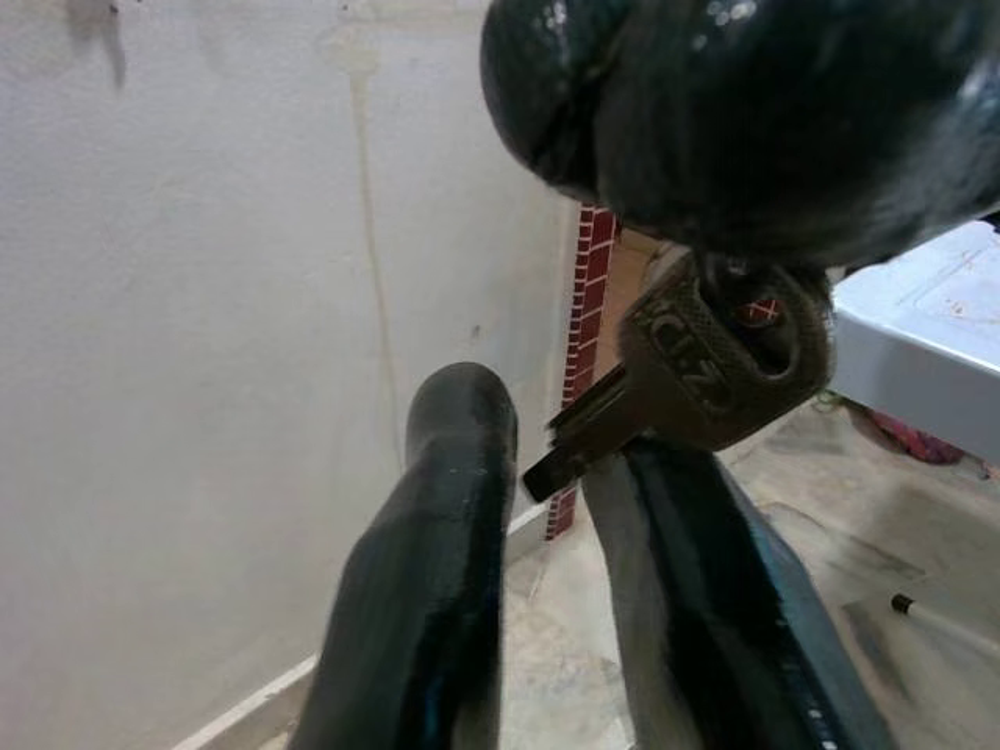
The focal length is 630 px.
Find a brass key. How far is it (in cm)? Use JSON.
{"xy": [703, 378], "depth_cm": 7.2}
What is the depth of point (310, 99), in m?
0.521
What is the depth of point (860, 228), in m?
0.060
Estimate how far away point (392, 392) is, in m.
0.739
